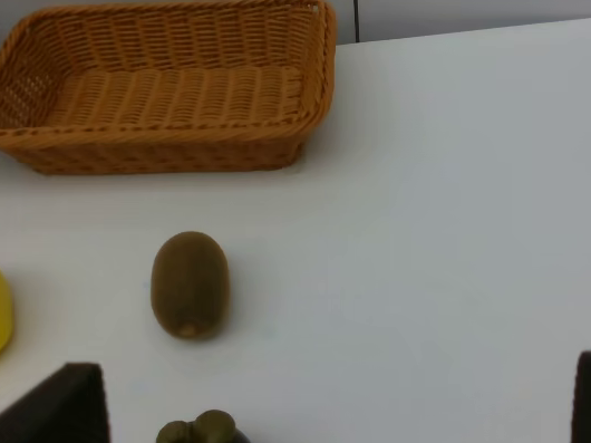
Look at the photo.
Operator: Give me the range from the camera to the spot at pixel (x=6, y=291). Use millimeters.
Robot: about 455 millimeters
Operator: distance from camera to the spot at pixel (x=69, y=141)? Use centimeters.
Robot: about 49.3 centimeters
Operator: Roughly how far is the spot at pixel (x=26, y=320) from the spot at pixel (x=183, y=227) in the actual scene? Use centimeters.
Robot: about 12.6 centimeters
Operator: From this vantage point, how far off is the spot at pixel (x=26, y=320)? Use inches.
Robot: about 18.4 inches
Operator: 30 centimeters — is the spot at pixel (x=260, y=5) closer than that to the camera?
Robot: no
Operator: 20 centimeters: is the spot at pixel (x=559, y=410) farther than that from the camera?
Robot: yes
